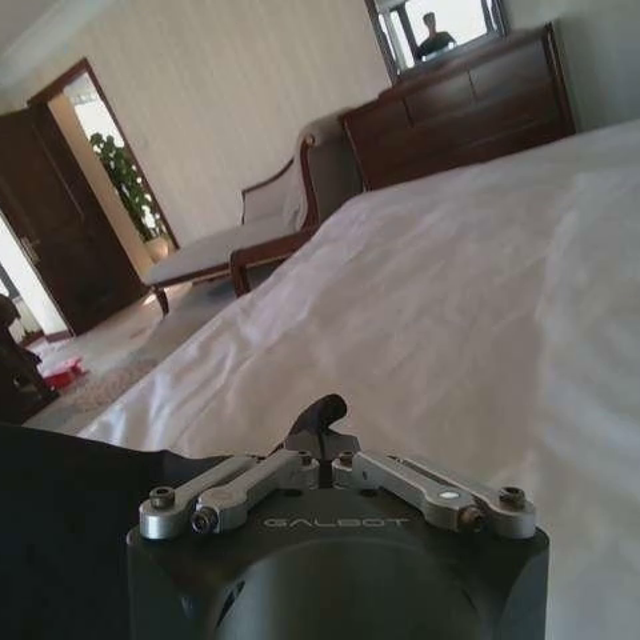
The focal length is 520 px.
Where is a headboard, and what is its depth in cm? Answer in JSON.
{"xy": [495, 103], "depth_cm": 260.8}
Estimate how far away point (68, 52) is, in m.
4.251
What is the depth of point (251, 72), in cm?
363.2
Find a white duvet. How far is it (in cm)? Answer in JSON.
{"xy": [514, 316], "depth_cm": 59.1}
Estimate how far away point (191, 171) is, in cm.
428.3
